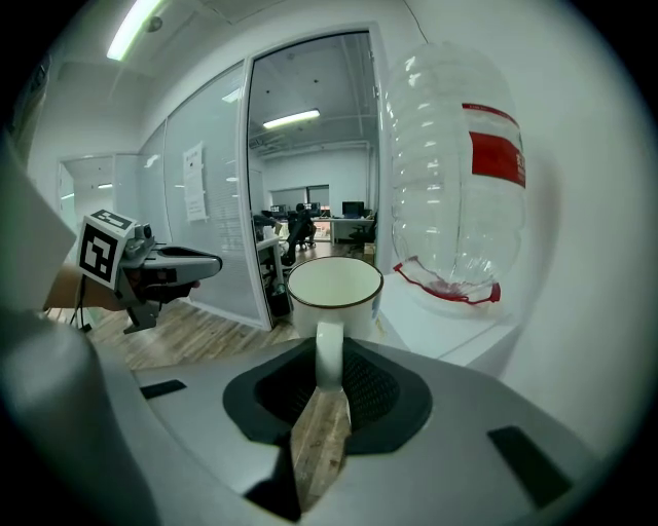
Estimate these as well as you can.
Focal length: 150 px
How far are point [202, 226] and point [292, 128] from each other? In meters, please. 3.575
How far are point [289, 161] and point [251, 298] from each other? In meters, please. 4.484
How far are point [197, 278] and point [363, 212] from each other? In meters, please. 4.261
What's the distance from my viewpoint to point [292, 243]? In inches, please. 84.2
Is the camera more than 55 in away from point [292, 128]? Yes
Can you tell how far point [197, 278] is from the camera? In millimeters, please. 172
